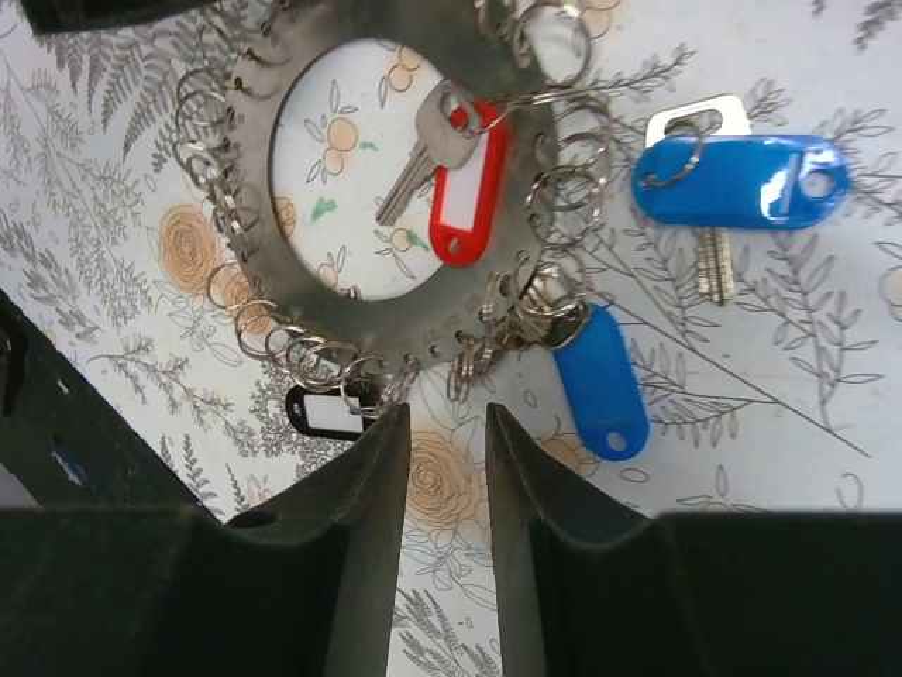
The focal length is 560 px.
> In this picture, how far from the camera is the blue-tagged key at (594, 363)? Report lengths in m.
About 0.164 meters
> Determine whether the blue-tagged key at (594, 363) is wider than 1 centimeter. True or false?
True
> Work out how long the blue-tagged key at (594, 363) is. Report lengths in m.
About 0.043 meters
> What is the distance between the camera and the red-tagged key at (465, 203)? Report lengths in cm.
About 17.0 centimeters
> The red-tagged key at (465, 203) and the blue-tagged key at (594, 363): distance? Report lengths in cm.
About 6.2 centimeters
